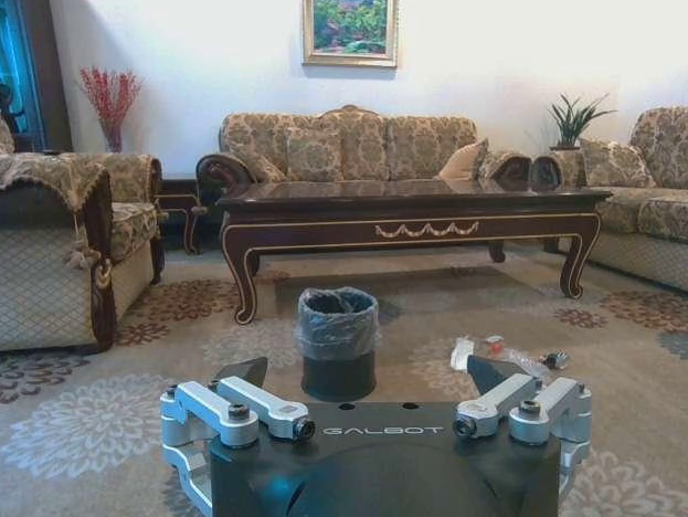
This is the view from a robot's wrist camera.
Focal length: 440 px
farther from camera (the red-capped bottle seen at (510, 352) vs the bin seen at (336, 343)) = the red-capped bottle
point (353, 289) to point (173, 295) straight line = 3.8 ft
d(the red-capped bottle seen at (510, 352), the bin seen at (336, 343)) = 2.3 ft
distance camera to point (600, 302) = 6.6 ft
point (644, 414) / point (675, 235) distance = 4.1 ft
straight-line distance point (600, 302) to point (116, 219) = 7.0 ft
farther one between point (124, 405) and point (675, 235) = point (675, 235)
